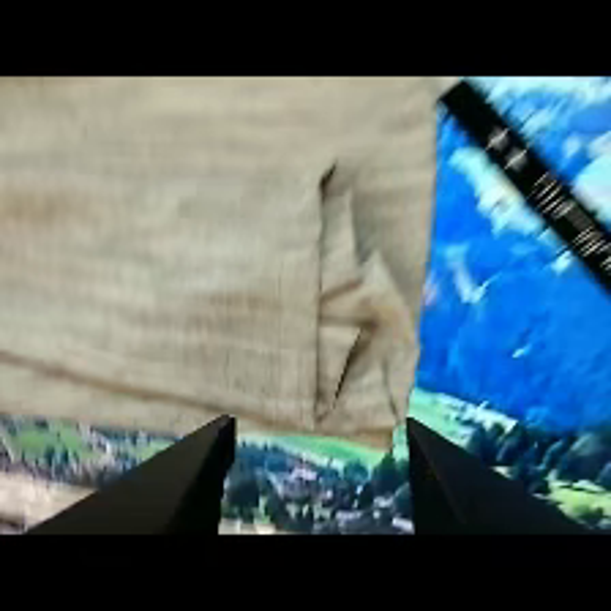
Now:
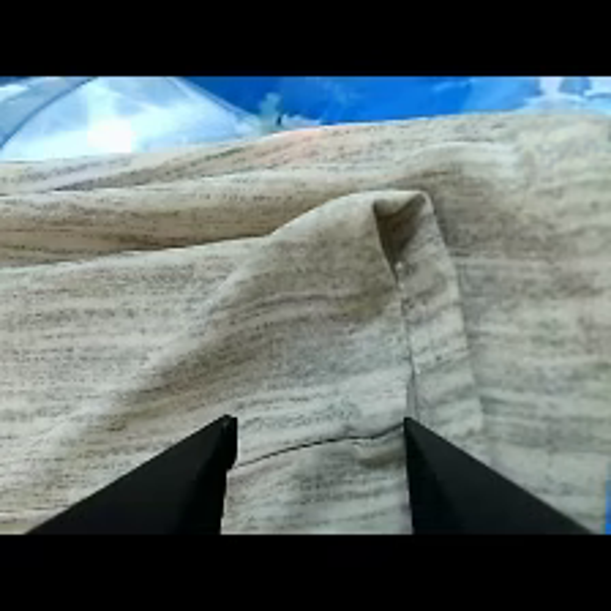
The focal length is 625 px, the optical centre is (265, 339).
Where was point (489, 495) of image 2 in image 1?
on the gripper
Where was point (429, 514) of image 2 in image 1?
on the gripper
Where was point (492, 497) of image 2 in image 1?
on the gripper
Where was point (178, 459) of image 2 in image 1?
on the gripper
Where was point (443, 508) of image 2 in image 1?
on the gripper
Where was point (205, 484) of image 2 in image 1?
on the gripper
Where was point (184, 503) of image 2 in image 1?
on the gripper
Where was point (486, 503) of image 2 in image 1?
on the gripper
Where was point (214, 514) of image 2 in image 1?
on the gripper
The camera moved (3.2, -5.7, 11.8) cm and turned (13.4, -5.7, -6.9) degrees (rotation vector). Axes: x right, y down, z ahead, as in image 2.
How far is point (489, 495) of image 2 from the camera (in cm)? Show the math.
Same point in image 1: it moves with the camera, so can't triangulate
Estimated depth ≈ 11.7 cm
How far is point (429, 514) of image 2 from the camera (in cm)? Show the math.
Same point in image 1: it moves with the camera, so can't triangulate
Estimated depth ≈ 13.9 cm
